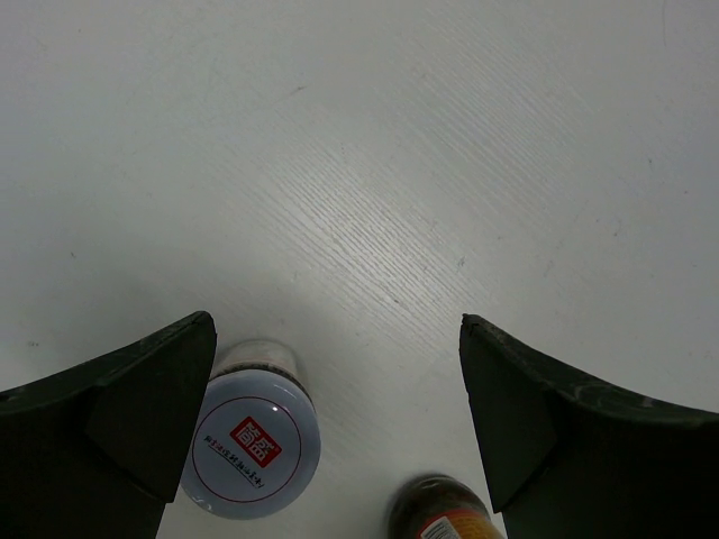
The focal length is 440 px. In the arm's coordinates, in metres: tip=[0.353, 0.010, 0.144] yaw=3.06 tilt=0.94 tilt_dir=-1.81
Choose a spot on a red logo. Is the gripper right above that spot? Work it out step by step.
Red logo: pixel (248, 432)
Spot straight below the gripper: (299, 308)
Error right in the image ≈ -0.029 m
Error up in the image ≈ -0.048 m
Image right, in the arm's axes = (cos(yaw), sin(yaw)) = (cos(3.06), sin(3.06)) = (-0.997, 0.082)
Image up, in the arm's axes = (-sin(yaw), cos(yaw)) = (-0.082, -0.997)
Move = error right * image right + error up * image up = -0.029 * (-0.997, 0.082) + (-0.048) * (-0.082, -0.997) = (0.033, 0.045) m
Target = tip + move = (0.353, 0.010) + (0.033, 0.045) = (0.386, 0.055) m
Distance to move = sqrt(0.033^2 + 0.045^2) = 0.056 m
Lined up (within 0.02 m)? 0.056 >= 0.02, so no
